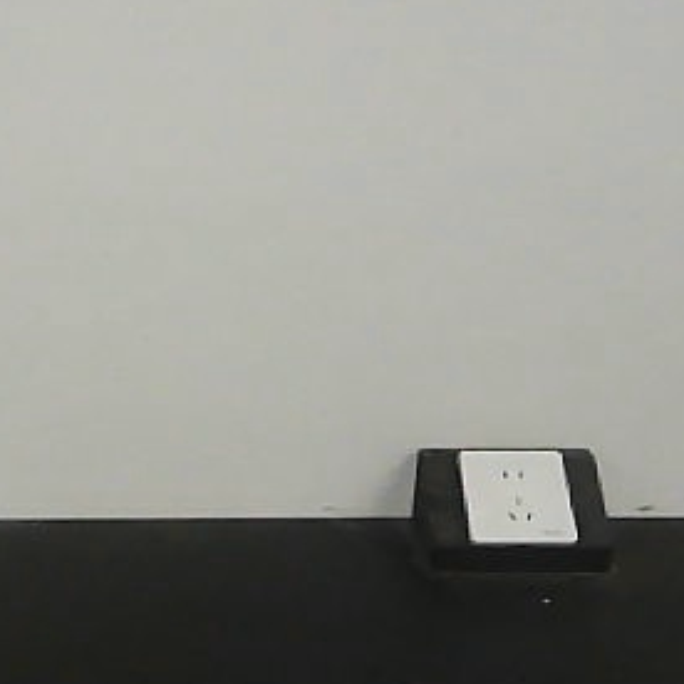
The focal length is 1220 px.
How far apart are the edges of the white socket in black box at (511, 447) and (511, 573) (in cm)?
11.0
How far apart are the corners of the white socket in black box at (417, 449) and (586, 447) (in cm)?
14.3
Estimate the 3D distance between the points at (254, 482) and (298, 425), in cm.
6.4
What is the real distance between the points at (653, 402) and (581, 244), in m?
0.162
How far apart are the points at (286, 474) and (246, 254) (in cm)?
19.9
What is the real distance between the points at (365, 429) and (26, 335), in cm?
29.5
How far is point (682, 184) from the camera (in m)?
0.959
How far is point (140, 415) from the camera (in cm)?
102.8
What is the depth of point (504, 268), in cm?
97.2
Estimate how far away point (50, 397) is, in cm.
102.0
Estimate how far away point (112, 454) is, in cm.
104.6
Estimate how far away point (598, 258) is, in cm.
97.8
